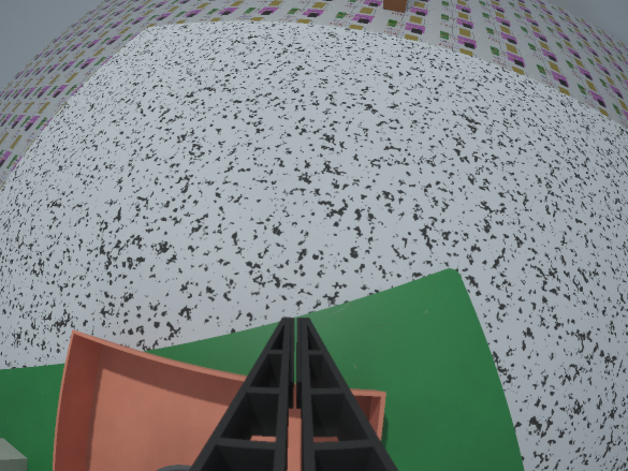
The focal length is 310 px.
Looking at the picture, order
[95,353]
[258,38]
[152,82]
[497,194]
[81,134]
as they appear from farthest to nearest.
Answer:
[258,38], [152,82], [81,134], [497,194], [95,353]

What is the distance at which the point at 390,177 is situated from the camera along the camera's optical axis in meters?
0.234

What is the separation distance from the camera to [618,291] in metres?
0.176

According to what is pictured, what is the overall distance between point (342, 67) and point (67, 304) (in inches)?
14.05

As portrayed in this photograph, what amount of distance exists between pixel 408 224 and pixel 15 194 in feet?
1.469

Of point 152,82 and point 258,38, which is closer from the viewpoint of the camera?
point 152,82

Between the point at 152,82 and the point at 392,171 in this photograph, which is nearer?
the point at 392,171

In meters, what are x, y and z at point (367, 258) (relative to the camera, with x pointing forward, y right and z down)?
(0.205, 0.036, 0.015)

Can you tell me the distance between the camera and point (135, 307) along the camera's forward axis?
195 mm

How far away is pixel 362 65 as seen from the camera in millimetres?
305

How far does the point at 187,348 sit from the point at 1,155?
2654mm

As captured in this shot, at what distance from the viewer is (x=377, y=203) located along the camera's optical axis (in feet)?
0.734

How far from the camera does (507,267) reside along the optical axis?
0.196m

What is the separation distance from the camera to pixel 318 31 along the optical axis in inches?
13.70

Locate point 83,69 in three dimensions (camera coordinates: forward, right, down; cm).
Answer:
(176.6, -186.4, -136.1)

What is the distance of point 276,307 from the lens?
0.193 meters

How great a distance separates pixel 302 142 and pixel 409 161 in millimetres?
91

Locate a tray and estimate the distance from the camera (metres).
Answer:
(155, 429), 0.152 metres
